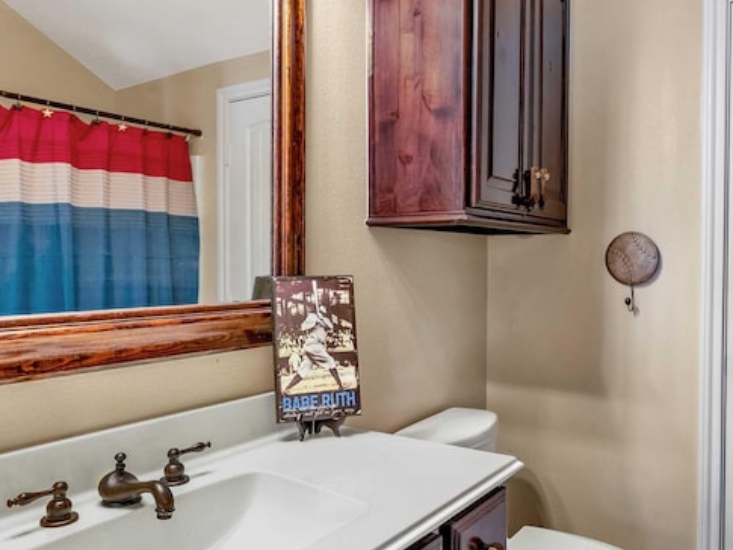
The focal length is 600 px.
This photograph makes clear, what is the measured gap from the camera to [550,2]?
1.85 metres

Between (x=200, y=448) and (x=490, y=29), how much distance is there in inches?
47.1

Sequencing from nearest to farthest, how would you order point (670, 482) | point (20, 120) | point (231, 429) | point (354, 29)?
1. point (20, 120)
2. point (231, 429)
3. point (354, 29)
4. point (670, 482)

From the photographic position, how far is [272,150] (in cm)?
139

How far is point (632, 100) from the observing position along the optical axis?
1990 millimetres

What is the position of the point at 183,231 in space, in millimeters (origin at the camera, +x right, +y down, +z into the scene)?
(-363, -86, 1214)

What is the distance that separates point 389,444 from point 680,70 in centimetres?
153

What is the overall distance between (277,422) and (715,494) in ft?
4.81

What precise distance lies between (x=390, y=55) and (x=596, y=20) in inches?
35.8

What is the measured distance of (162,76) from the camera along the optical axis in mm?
1183

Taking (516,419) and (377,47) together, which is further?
(516,419)

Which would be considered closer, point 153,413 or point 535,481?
point 153,413

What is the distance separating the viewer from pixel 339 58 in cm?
156

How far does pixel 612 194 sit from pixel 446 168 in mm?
841

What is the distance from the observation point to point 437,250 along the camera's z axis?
1983mm

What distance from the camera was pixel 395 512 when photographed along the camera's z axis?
937 mm

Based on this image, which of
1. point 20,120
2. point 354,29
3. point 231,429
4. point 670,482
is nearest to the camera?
point 20,120

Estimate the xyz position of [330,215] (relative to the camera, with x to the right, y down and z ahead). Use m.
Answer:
(-0.09, -0.15, 1.54)

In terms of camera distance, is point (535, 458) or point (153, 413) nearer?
point (153, 413)

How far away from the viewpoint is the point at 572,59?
2097mm

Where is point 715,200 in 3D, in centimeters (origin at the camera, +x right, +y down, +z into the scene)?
(110, -24, 185)

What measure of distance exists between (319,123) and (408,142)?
238mm

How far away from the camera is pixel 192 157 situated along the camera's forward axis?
1243 millimetres
